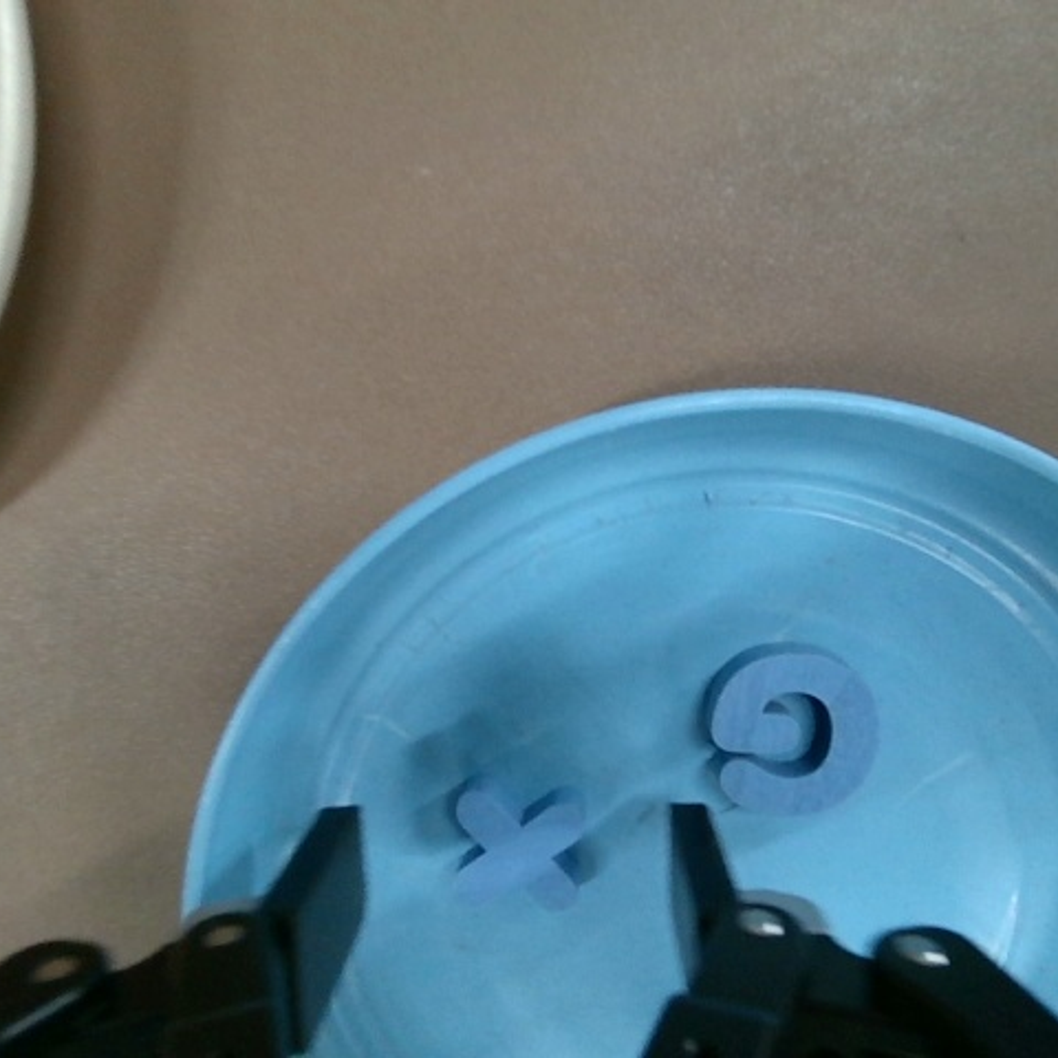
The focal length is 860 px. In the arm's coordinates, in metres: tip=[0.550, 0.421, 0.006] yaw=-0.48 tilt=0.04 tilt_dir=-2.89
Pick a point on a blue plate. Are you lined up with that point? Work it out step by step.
Blue plate: at (1050, 552)
Where the gripper would land: (513, 843)
Offset right in the picture ~ 0.096 m
Offset up in the picture ~ 0.057 m
Picture right, in the arm's axes = (cos(yaw), sin(yaw)) = (cos(-0.48), sin(-0.48)) = (0.887, -0.462)
Picture up, in the arm's axes = (-sin(yaw), cos(yaw)) = (0.462, 0.887)
Move = offset right * picture right + offset up * picture up = 0.096 * (0.887, -0.462) + 0.057 * (0.462, 0.887) = (0.111, 0.006) m
Goal = tip + move = (0.550, 0.421) + (0.111, 0.006) = (0.661, 0.427) m
Length of the move = sqrt(0.111**2 + 0.006**2) = 0.111 m
Lined up (within 0.02 m)? 0.111 >= 0.02, so no
